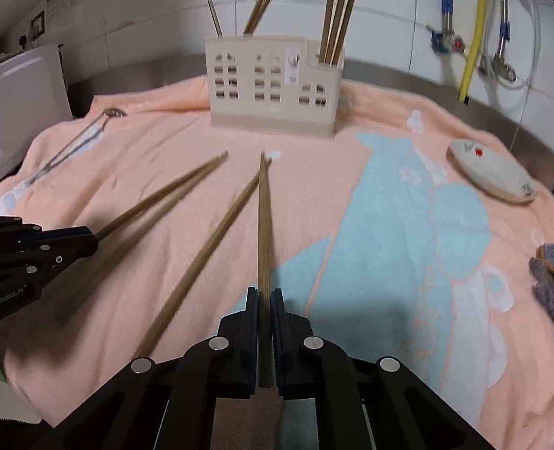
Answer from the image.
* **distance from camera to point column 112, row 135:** 0.344 meters
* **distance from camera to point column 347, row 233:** 0.192 meters
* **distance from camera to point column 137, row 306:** 0.133 meters
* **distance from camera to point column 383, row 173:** 0.273 meters
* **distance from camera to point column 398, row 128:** 0.399 meters
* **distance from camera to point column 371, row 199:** 0.231 meters
